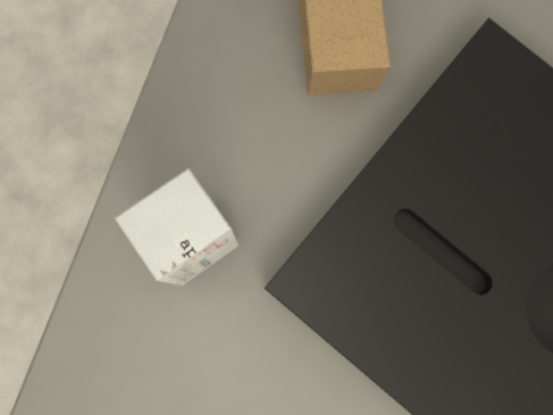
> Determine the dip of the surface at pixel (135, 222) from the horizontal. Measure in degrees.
0 degrees.
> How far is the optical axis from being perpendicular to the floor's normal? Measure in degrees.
82 degrees.
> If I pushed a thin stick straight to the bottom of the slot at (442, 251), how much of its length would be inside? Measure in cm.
1.2 centimetres.
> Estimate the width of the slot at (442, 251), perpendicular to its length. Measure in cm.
1.3 centimetres.
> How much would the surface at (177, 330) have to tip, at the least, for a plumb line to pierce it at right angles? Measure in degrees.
0 degrees.
